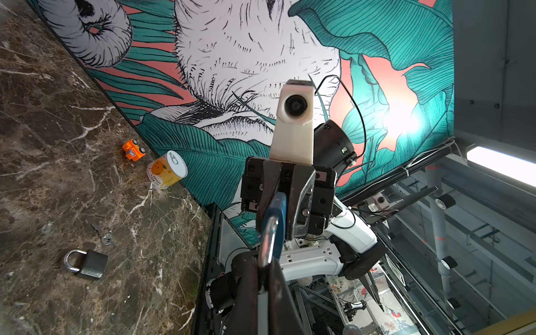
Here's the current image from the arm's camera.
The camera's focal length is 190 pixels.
Scanning the gripper left-to-right across the camera view, does it line up with the loose key seen at x=101, y=232 after or before crossing where it is now?
Before
Rejecting the object shown lower in the frame, which of the shut grey padlock seen at x=86, y=264 or the can seen at x=167, y=169 would be chosen?
The can
